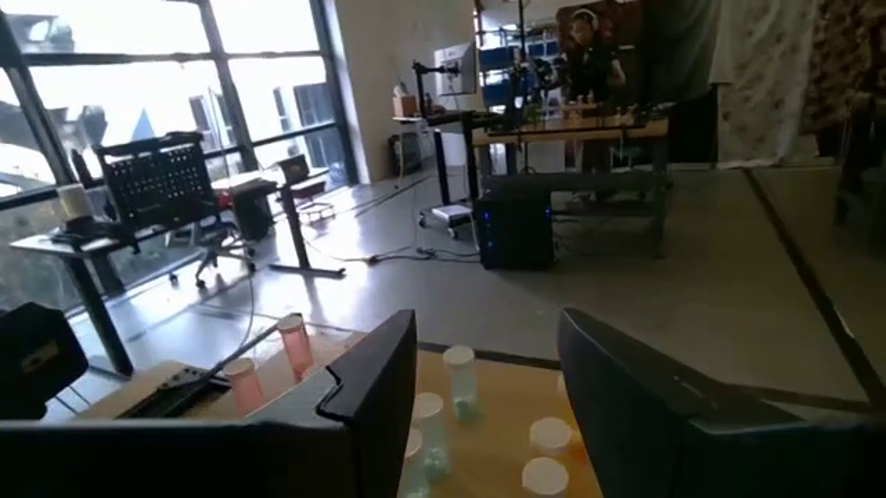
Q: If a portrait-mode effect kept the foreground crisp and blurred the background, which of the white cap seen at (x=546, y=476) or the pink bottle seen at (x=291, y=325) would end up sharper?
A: the white cap
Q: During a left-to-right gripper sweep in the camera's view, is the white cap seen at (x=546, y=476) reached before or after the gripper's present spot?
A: after
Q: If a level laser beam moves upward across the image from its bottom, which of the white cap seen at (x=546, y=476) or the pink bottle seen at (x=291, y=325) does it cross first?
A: the white cap
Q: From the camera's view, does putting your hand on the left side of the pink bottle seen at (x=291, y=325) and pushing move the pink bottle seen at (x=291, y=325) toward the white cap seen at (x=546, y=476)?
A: yes
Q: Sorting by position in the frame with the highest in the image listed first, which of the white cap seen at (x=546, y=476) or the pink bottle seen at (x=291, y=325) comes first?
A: the pink bottle
